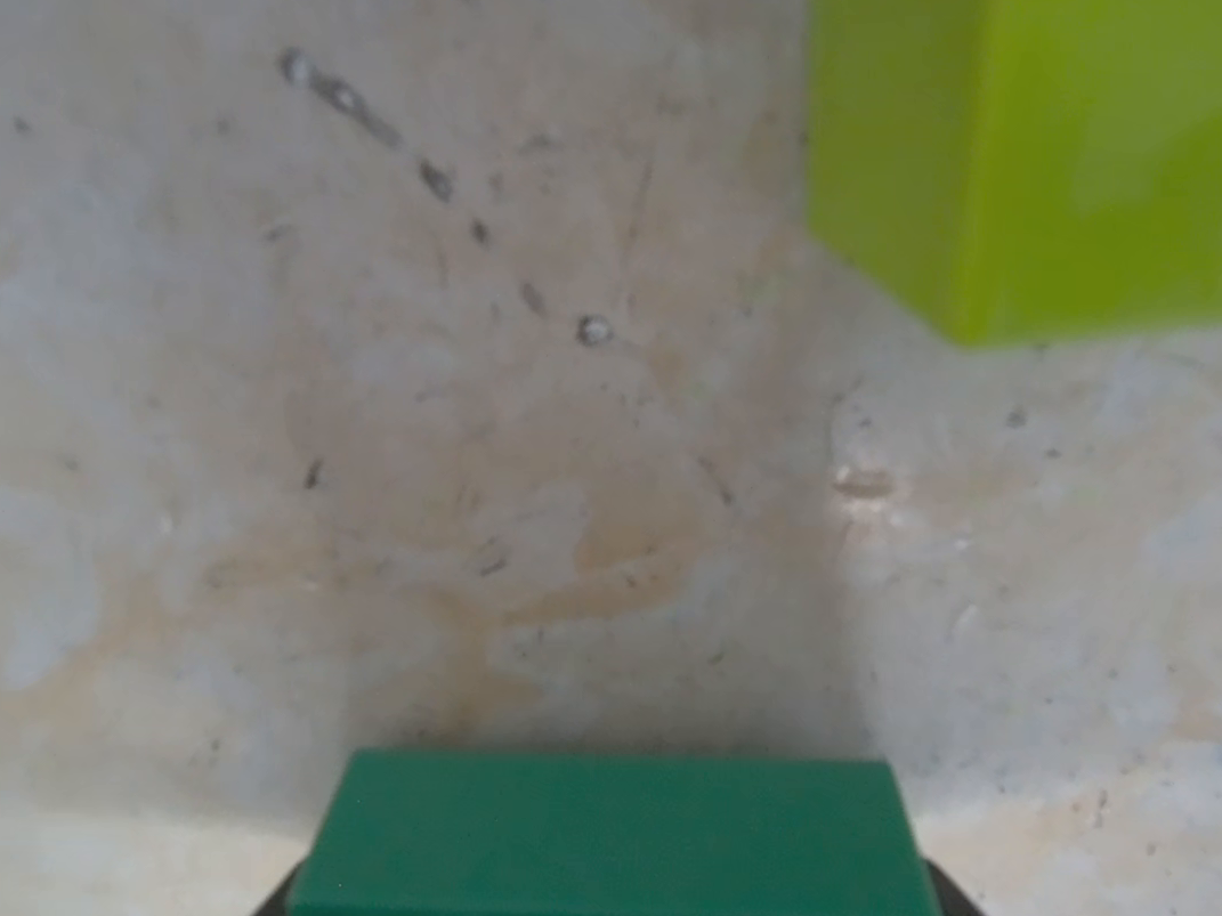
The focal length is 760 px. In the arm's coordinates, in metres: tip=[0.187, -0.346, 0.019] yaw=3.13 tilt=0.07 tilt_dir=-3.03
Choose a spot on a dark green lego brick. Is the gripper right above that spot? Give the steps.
Dark green lego brick: at (615, 837)
Where the gripper would land: (595, 882)
Gap right in the image ≈ 0.002 m
Gap up in the image ≈ 0.020 m
Image right, in the arm's axes = (cos(yaw), sin(yaw)) = (cos(3.13), sin(3.13)) = (-1.000, 0.012)
Image up, in the arm's axes = (-sin(yaw), cos(yaw)) = (-0.012, -1.000)
Move = gap right × image right + gap up × image up = 0.002 × (-1.000, 0.012) + 0.020 × (-0.012, -1.000) = (-0.002, -0.020) m
Target = tip + move = (0.187, -0.346) + (-0.002, -0.020) = (0.185, -0.366) m
Distance to move = √((-0.002)² + (-0.020)²) = 0.02010 m
Lined up (within 0.02 m)? 0.02010 ≥ 0.02, so no
